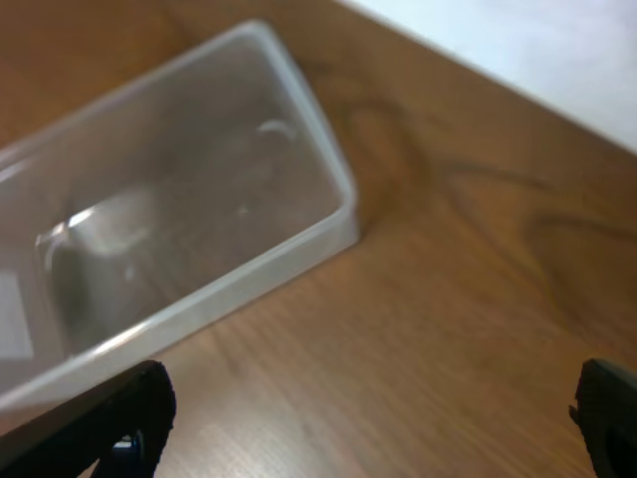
Find the left/right offset of the container located at (162, 206) relative to the tips of the gripper.
a. left: 198 mm b. right: 198 mm
Answer: a.
Still short of the container located at (162, 206) after the jaws advance 560 mm straight ahead?
a. No b. Yes
Answer: a.
